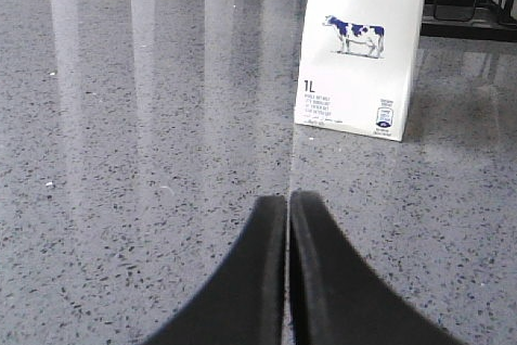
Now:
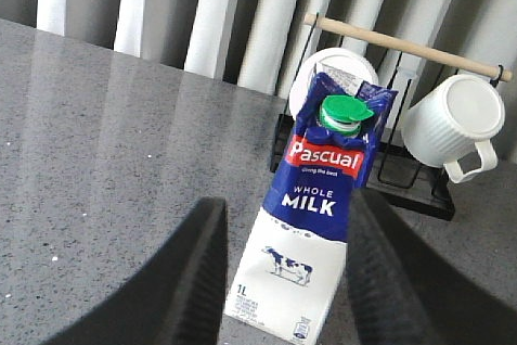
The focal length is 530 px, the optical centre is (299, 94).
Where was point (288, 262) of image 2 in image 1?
[355, 28]
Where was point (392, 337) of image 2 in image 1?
on the gripper
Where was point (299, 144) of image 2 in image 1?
out of view
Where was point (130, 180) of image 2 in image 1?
[168, 45]
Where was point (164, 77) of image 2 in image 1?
out of view
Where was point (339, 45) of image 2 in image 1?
out of view
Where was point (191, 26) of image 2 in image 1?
out of view
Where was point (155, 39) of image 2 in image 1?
out of view
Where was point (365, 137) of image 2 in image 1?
out of view
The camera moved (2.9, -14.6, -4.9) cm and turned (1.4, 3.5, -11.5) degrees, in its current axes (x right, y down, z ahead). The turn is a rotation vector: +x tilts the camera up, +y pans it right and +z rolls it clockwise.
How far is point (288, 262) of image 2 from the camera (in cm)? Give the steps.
Match in image 1: (355, 28)
Lens distortion: small
Corrected for the turn = (355, 28) rotated by (-1.4, -3.5, 11.5) degrees = (333, 50)
Disparity in y = 50 − 262 = -212 px
Pixels from centre = 50 − 94 = -44 px
Depth = (focal length × move down − pixels from centre × move ahead) / disparity = (530 × (-14.6) − (-44) × (-4.9)) / (-212) = (-7738 − 215.6) / (-212) = -7953.6 / (-212) = 37.5 cm
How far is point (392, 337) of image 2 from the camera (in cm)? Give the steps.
Match in image 1: it moves with the camera, so can't triangulate
Estimated depth ≈ 8.4 cm
